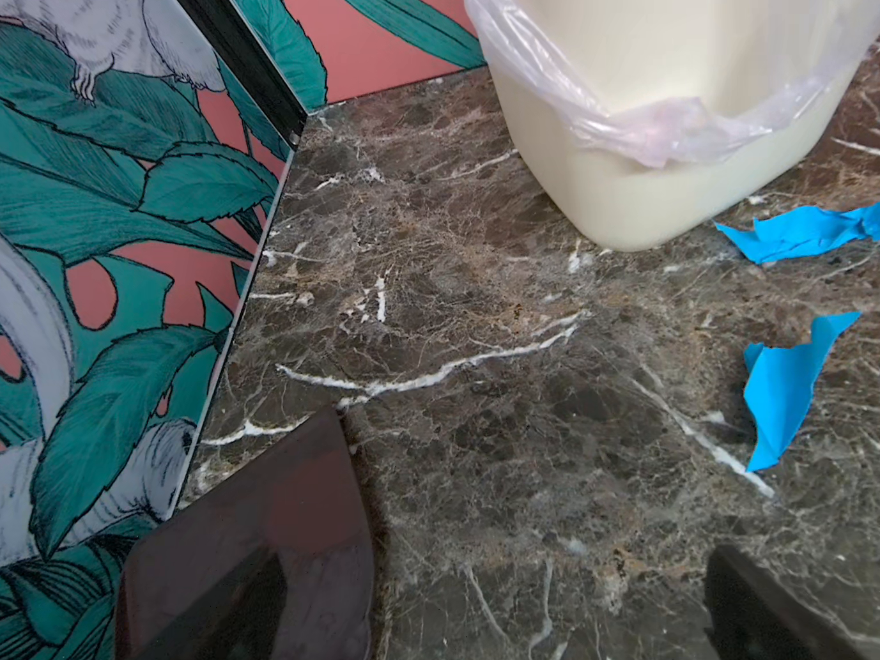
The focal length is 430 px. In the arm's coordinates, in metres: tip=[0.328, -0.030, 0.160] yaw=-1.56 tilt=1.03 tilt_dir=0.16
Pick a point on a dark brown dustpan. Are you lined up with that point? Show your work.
Dark brown dustpan: at (206, 630)
Spot straight below the gripper: (559, 590)
Gap right in the picture: about -0.042 m
Gap up in the picture: about -0.009 m
Picture right, in the arm's axes = (cos(yaw), sin(yaw)) = (cos(-1.56), sin(-1.56)) = (0.011, -1.000)
Picture up, in the arm's axes = (-sin(yaw), cos(yaw)) = (1.000, 0.011)
Move = gap right * picture right + gap up * picture up = -0.042 * (0.011, -1.000) + (-0.009) * (1.000, 0.011) = (-0.009, 0.042) m
Goal = tip + move = (0.328, -0.030) + (-0.009, 0.042) = (0.319, 0.012) m
Length of the move = sqrt((-0.009)^2 + 0.042^2) = 0.043 m
Lined up (within 0.02 m)? 0.043 >= 0.02, so no
